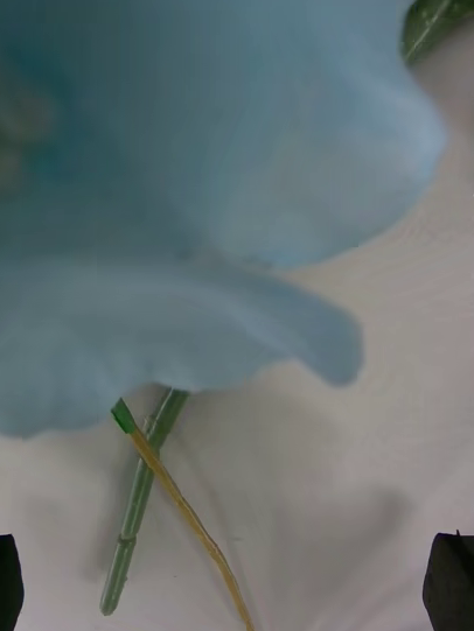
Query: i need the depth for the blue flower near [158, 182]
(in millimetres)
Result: Close to 87 mm.
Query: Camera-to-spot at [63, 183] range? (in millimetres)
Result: Around 85 mm.
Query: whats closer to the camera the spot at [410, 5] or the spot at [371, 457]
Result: That would be the spot at [410, 5].
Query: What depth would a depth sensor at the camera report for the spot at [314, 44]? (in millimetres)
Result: 80 mm.
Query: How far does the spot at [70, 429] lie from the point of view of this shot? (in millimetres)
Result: It's about 116 mm away.
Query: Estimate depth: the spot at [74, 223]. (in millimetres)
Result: It's roughly 87 mm from the lens.
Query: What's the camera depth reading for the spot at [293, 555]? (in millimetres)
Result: Its depth is about 138 mm.
